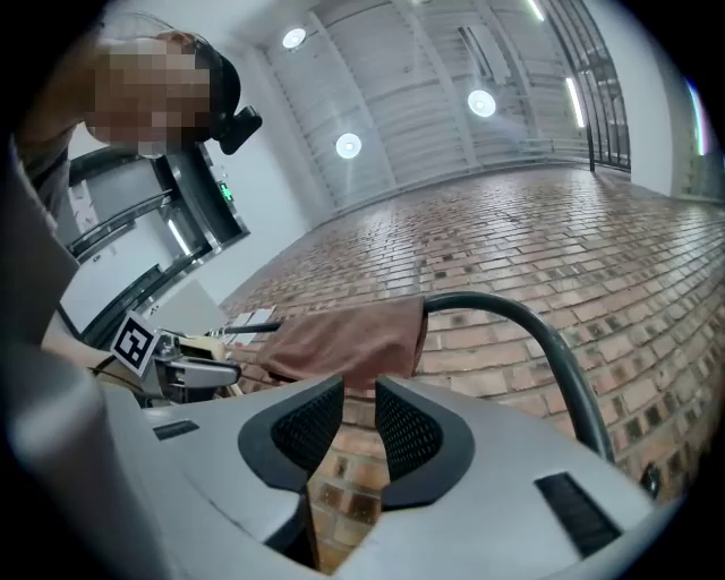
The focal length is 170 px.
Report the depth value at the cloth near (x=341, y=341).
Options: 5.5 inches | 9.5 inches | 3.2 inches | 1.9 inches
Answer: 9.5 inches
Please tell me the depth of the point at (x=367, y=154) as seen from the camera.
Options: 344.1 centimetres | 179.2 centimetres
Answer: 344.1 centimetres
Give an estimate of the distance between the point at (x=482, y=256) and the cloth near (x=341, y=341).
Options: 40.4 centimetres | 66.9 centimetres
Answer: 66.9 centimetres
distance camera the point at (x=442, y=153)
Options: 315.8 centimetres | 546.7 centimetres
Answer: 315.8 centimetres
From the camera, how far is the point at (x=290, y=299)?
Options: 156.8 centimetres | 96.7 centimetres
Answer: 96.7 centimetres
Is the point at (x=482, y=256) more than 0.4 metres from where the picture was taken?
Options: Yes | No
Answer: Yes
